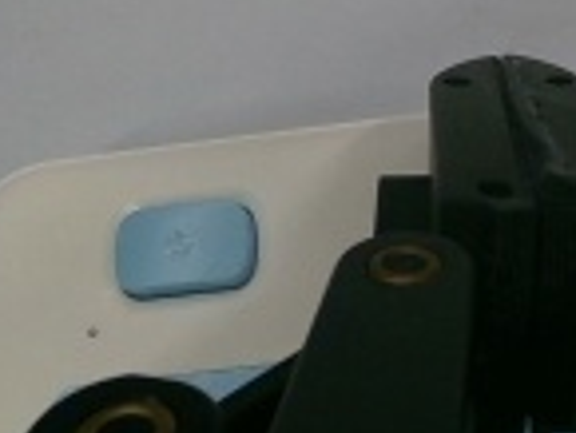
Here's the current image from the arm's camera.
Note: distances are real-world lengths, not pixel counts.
dist the point at 65,236 to the point at 454,351? Answer: Somewhere around 7.3 cm.
dist the point at 506,152 to the point at 240,371? Answer: Somewhere around 4.6 cm.
dist the point at 77,148 to the point at 288,148? Answer: Somewhere around 5.6 cm.
depth of the point at 65,236 Answer: Looks like 12.2 cm.
For this photo, is the point at 288,148 or the point at 506,152 closer to the camera? Answer: The point at 506,152 is nearer.
Tell which is farther away: the point at 77,148 or the point at 240,371. Answer: Farther: the point at 77,148
Tell me if the point at 566,176 is beyond 17 cm from the camera. Answer yes or no. Answer: no
Let me know the depth of the point at 454,351. Answer: It's 6.2 cm away.
